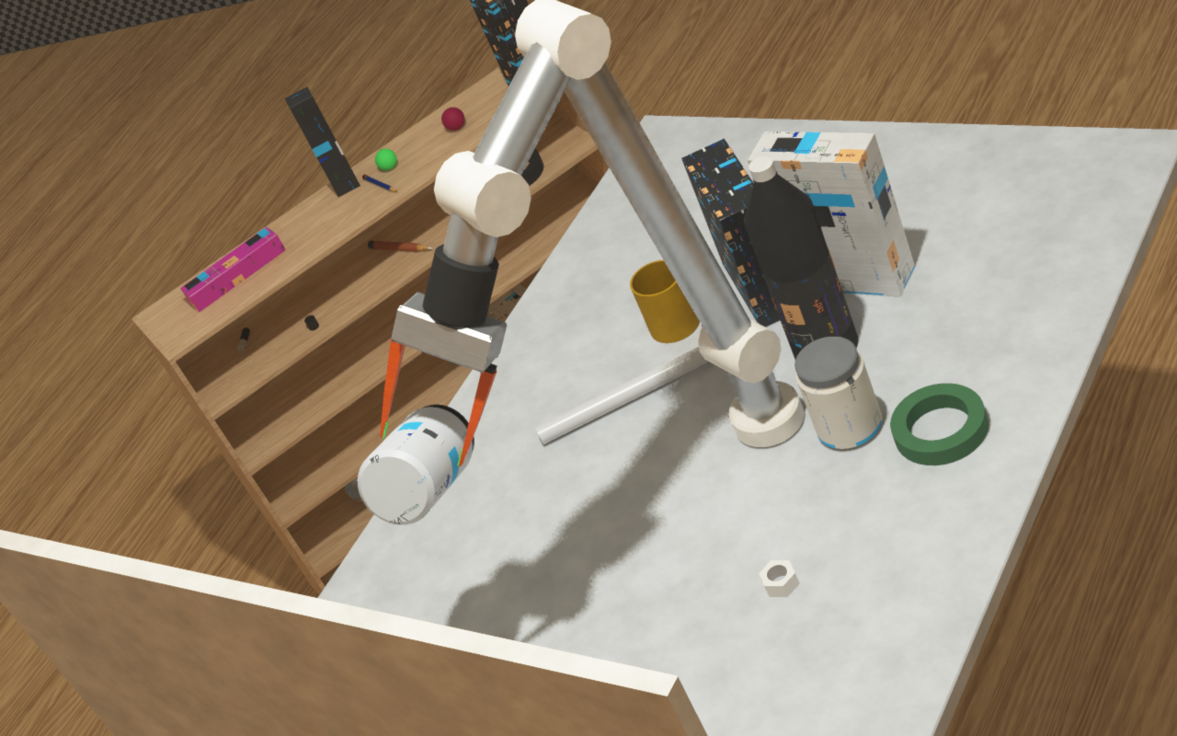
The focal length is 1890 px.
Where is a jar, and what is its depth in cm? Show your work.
Pixel: (415, 465)
Opposite edges: (389, 436), (445, 491)
Apparent span = √((445 - 389)² + (491 - 436)²) = 78 px
Real span ≈ 8.5 cm
Distance = focal length × real span / apparent span = 1890 × 8.5 / 78 = 206.0 cm
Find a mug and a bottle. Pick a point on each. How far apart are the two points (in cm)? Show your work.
Mug: pixel (663, 304), depth ≈ 254.9 cm
Bottle: pixel (795, 259), depth ≈ 233.3 cm
Gap across the image ≈ 16.2 cm
Depth gap = 254.9 - 233.3 = 21.6 cm
Total distance = √(gap across the image² + depth gap²) = √(16.2² + 21.6²) = 27.0 cm
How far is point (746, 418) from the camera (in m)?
2.387
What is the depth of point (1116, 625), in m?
3.099
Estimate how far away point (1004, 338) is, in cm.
238.3
